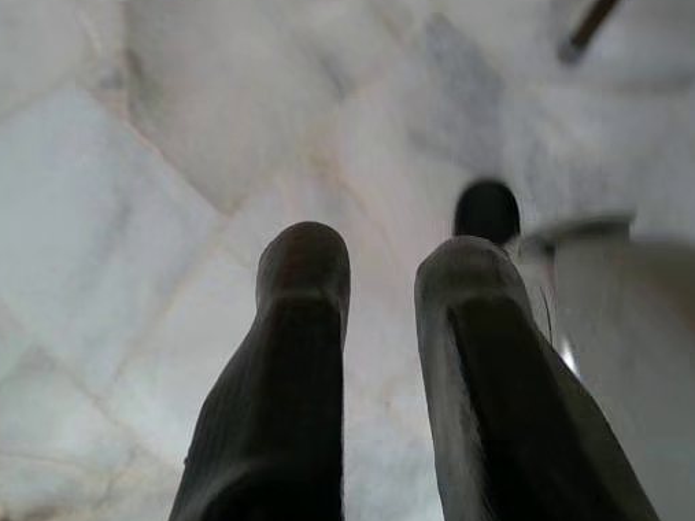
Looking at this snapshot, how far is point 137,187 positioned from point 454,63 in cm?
39.2

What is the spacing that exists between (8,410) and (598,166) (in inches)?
30.26

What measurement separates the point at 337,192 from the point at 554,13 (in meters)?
0.304

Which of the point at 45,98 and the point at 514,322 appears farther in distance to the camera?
the point at 45,98

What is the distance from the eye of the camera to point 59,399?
693 millimetres

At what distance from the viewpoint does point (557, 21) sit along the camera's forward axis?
23.23 inches

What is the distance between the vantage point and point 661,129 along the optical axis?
1.953 feet

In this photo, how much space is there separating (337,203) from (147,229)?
0.754 feet

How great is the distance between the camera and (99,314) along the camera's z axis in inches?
26.57

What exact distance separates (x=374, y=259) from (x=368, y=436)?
0.209 metres

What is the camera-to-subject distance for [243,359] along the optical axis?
69 millimetres

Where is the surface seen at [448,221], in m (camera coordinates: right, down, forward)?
(0.112, -0.045, 0.626)

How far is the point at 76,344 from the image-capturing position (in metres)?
0.683

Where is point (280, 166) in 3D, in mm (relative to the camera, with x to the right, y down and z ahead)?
(-78, -108, 634)

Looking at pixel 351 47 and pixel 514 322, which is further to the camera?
pixel 351 47

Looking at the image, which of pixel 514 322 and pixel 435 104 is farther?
pixel 435 104

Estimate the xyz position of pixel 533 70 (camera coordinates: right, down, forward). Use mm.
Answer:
(202, -207, 599)

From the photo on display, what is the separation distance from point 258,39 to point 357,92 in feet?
0.421

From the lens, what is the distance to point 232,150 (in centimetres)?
63.7

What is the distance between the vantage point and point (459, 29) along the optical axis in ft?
1.971

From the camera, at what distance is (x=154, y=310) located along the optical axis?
66.6 cm
